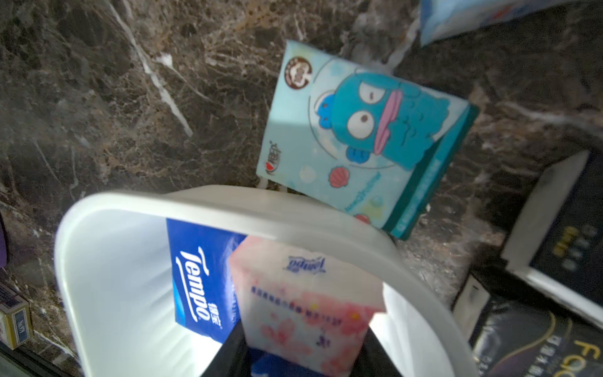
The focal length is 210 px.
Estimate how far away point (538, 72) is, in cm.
8.3
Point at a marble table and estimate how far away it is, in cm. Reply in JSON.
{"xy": [114, 97], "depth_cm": 14.3}
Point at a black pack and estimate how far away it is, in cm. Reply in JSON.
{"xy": [539, 342], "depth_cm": 8.8}
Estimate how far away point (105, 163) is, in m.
0.162
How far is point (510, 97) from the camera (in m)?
0.087
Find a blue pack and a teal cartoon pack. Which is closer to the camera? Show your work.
Blue pack: pixel (199, 280), depth ≈ 11.1 cm
Teal cartoon pack: pixel (359, 137), depth ≈ 8.0 cm
Compare the depths: 8.0 < 11.1
Closer to the camera: teal cartoon pack
